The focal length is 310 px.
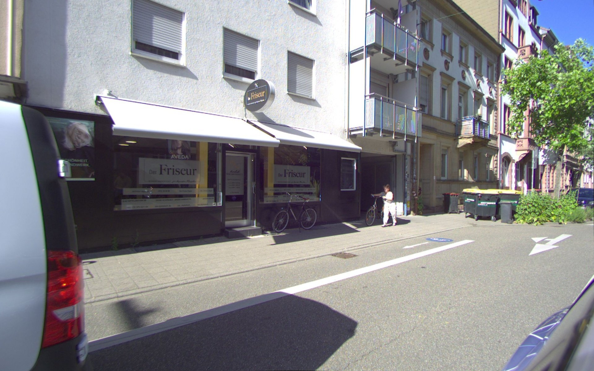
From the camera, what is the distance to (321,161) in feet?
34.9

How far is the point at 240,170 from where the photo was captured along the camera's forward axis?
9.08 metres

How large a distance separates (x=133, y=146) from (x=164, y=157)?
886cm

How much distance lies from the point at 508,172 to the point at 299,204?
22605 millimetres

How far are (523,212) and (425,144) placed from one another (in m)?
5.33

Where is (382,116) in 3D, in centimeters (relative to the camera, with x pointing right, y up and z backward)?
(312, 219, -1069)

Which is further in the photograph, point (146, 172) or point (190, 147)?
point (190, 147)

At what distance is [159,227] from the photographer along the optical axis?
7.26 m

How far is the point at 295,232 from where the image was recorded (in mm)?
9185

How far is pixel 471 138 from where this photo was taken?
55.9 feet

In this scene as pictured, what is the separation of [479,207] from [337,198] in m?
6.96

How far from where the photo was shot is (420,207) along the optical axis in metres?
14.7

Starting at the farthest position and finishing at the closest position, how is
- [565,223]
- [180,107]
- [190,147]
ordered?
[565,223] → [190,147] → [180,107]

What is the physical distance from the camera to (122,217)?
6746 mm

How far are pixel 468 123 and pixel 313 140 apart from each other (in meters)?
12.9

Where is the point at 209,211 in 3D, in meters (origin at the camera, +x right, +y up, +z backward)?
(-2.18, -0.75, -8.08)

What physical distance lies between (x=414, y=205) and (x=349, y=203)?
4.58 meters

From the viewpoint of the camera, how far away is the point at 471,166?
749 inches

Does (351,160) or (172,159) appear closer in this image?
(172,159)

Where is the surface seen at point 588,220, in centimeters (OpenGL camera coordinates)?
(1312, -164, -1363)

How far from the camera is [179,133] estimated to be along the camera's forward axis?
5664 mm

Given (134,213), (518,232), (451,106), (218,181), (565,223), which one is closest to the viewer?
(134,213)

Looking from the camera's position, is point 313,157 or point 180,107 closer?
point 180,107
